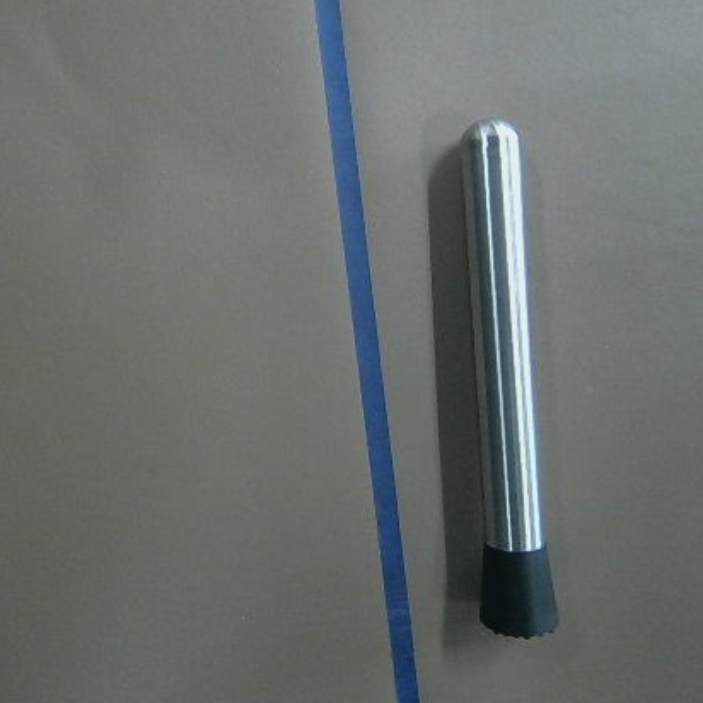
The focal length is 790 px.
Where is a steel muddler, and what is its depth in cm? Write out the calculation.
Pixel: (504, 379)
Opposite edges: (498, 121), (519, 636)
Size in the image = √((519 − 498)² + (636 − 121)²) = 515 px
Actual size ≈ 21.1 cm
Distance from the camera = focal length × actual size ÷ size in the image = 790 × 21.1 ÷ 515 = 32.4 cm
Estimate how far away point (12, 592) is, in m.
0.339
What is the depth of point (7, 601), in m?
0.339
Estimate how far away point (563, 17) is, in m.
0.326
